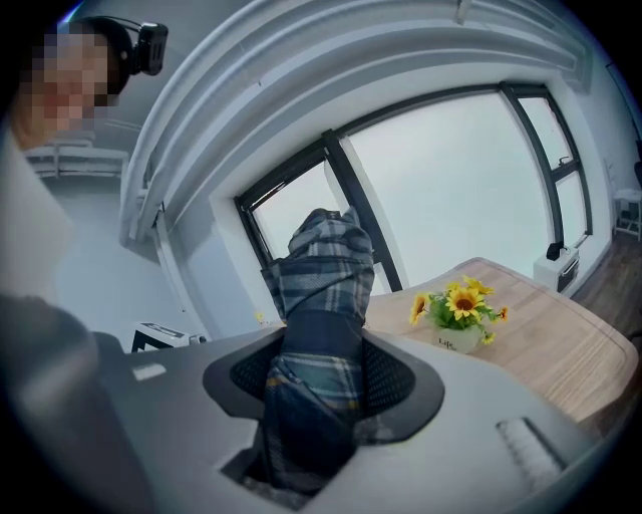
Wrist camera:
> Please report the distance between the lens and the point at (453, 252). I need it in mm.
812
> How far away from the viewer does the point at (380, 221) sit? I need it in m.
0.907
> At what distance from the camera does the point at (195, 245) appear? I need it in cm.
111.9
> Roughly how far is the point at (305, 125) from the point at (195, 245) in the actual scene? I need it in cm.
129.9
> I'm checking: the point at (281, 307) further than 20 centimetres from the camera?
No.
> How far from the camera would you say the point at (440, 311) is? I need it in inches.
11.3
